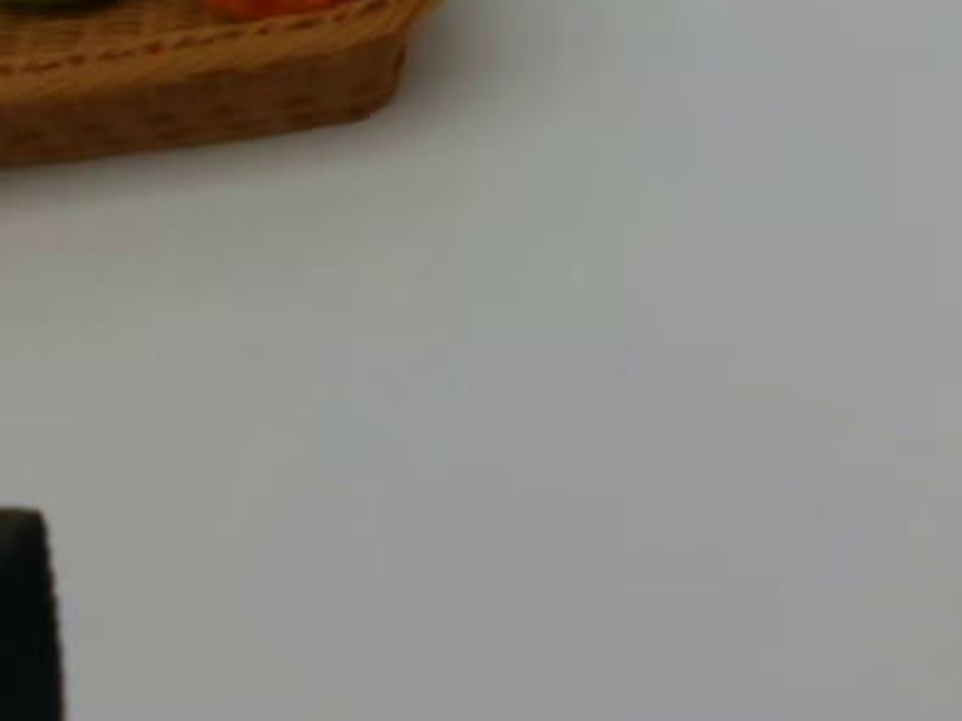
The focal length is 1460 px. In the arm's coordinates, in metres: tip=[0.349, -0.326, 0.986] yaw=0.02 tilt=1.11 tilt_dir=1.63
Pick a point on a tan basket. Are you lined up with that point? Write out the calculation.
Tan basket: at (54, 103)
Where the gripper would land if lowered straight down: below the picture
Offset right in the picture ≈ -0.169 m
Offset up in the picture ≈ 0.307 m
Picture right, in the arm's axes = (cos(yaw), sin(yaw)) = (cos(0.02), sin(0.02)) = (1.000, 0.020)
Picture up, in the arm's axes = (-sin(yaw), cos(yaw)) = (-0.020, 1.000)
Move = offset right × picture right + offset up × picture up = -0.169 × (1.000, 0.020) + 0.307 × (-0.020, 1.000) = (-0.175, 0.304) m
Goal = tip + move = (0.349, -0.326) + (-0.175, 0.304) = (0.174, -0.022) m
Distance to move = √((-0.175)² + 0.304²) = 0.351 m
Lined up (within 0.02 m)? 0.351 ≥ 0.02, so no
